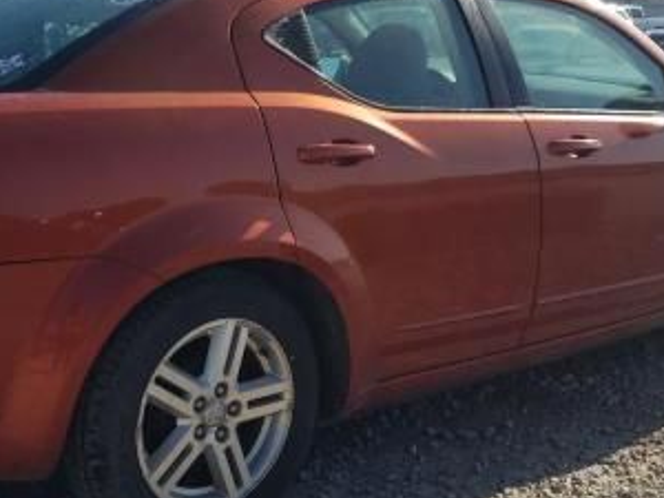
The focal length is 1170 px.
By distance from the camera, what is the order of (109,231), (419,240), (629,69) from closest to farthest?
1. (109,231)
2. (419,240)
3. (629,69)

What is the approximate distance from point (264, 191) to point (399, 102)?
672mm

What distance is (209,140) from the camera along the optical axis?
3033 mm

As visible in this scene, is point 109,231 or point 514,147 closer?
point 109,231

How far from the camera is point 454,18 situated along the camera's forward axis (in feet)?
12.7

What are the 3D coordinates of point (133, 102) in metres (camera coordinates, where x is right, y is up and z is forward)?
(-0.51, 0.37, 2.96)

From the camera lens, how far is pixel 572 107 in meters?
4.17

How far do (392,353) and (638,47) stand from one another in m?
1.80

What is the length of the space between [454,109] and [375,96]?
0.33 metres

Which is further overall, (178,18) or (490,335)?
(490,335)

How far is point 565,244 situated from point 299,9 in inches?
49.6

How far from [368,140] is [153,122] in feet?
2.34

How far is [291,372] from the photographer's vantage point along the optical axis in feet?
10.8

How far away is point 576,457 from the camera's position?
159 inches

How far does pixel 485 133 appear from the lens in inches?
148

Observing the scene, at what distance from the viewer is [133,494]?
9.87 ft

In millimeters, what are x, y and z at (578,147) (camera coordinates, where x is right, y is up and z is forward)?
(837, 347, 4026)

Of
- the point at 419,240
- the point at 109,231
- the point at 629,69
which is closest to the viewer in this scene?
the point at 109,231

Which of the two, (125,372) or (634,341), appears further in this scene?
(634,341)

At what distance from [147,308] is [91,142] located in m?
0.45

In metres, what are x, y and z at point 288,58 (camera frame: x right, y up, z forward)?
(-0.12, 0.55, 3.35)

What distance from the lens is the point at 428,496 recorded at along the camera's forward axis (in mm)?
3689

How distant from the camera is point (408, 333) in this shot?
358 centimetres
